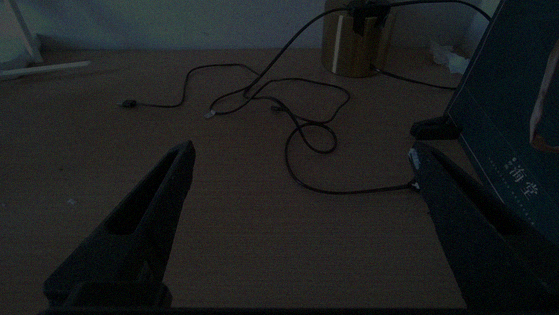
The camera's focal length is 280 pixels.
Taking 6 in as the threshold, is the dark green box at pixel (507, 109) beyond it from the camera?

yep

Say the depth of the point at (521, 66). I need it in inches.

about 10.5 in

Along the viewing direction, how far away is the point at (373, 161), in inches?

about 13.9 in

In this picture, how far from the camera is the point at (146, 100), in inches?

about 17.7 in

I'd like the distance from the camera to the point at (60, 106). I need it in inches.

about 17.5 in

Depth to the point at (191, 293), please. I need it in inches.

about 9.8 in

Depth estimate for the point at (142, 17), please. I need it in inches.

about 20.5 in

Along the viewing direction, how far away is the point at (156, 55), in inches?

about 21.5 in

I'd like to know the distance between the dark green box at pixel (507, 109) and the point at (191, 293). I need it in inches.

about 14.1 in

